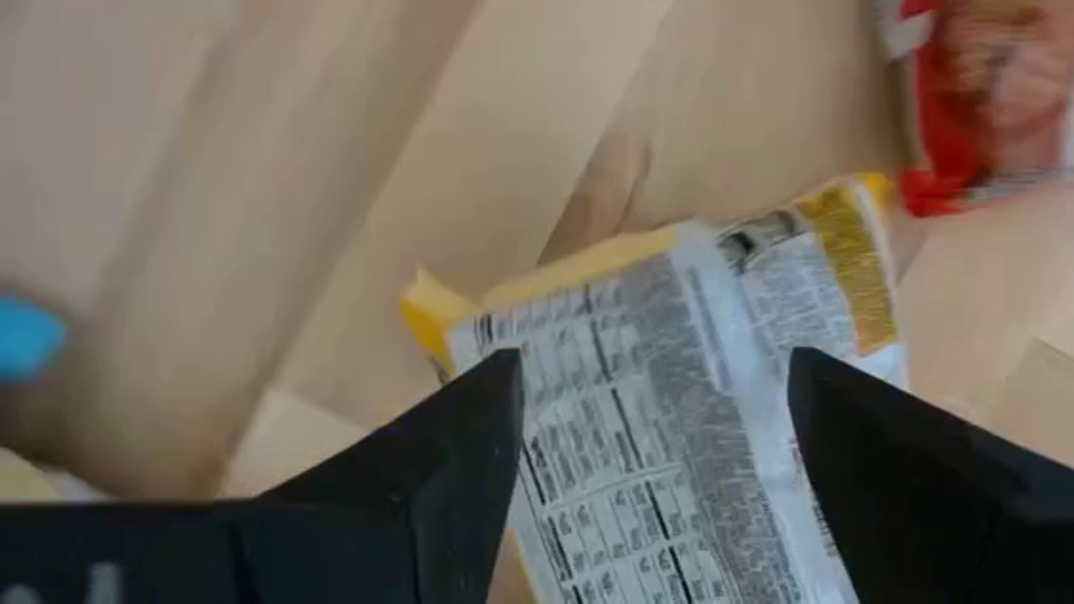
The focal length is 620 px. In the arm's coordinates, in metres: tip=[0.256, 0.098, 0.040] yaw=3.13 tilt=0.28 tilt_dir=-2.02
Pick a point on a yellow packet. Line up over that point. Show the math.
Yellow packet: at (762, 302)
Going straight down, the gripper lands at: (651, 352)
Error right in the picture ≈ 0.022 m
Error up in the picture ≈ 0.009 m
Picture right, in the arm's axes = (cos(yaw), sin(yaw)) = (cos(3.13), sin(3.13)) = (-1.000, 0.012)
Picture up, in the arm's axes = (-sin(yaw), cos(yaw)) = (-0.012, -1.000)
Move = error right · picture right + error up · picture up = 0.022 · (-1.000, 0.012) + 0.009 · (-0.012, -1.000) = (-0.022, -0.009) m
New position = tip + move = (0.256, 0.098) + (-0.022, -0.009) = (0.234, 0.089) m
Length of the move = √((-0.022)² + (-0.009)²) = 0.024 m
Lined up already (within 0.02 m)? 0.024 ≥ 0.02, so no
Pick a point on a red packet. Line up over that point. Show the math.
Red packet: at (1067, 52)
Going straight down, the gripper lands at: (651, 352)
Error right in the picture ≈ 0.088 m
Error up in the picture ≈ 0.061 m
Picture right, in the arm's axes = (cos(yaw), sin(yaw)) = (cos(3.13), sin(3.13)) = (-1.000, 0.012)
Picture up, in the arm's axes = (-sin(yaw), cos(yaw)) = (-0.012, -1.000)
Move = error right · picture right + error up · picture up = 0.088 · (-1.000, 0.012) + 0.061 · (-0.012, -1.000) = (-0.089, -0.060) m
New position = tip + move = (0.256, 0.098) + (-0.089, -0.060) = (0.167, 0.038) m
Length of the move = √((-0.089)² + (-0.060)²) = 0.107 m
Lined up already (within 0.02 m)? 0.107 ≥ 0.02, so no
